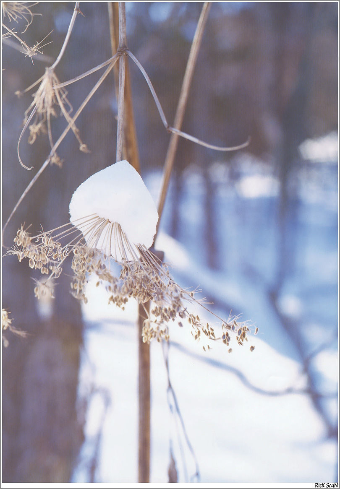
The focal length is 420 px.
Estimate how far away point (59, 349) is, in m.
0.351
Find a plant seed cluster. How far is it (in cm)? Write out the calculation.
Location: (123, 285)
Opposite edges: (15, 238), (252, 346)
Span in the image = sqrt((252 - 15)^2 + (346 - 238)^2) = 260 px
Physical span ≈ 13.2 cm
Distance from the camera = focal length * physical span / span in the image = 420 * 13.2 / 260 = 21.3 cm
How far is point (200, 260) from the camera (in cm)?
34.8
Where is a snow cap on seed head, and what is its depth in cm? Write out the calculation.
Location: (116, 206)
Opposite edges: (83, 182), (153, 234)
Span in the image = sqrt((153 - 83)^2 + (234 - 182)^2) = 87 px
Physical span ≈ 4.4 cm
Distance from the camera = focal length * physical span / span in the image = 420 * 4.4 / 87 = 21.2 cm
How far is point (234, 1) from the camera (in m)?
0.329
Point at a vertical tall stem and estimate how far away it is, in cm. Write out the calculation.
Location: (183, 105)
Opposite edges: (155, 236), (206, 2)
Span in the image = sqrt((206 - 155)^2 + (236 - 2)^2) = 239 px
Physical span ≈ 16.8 cm
Distance from the camera = focal length * physical span / span in the image = 420 * 16.8 / 239 = 29.5 cm
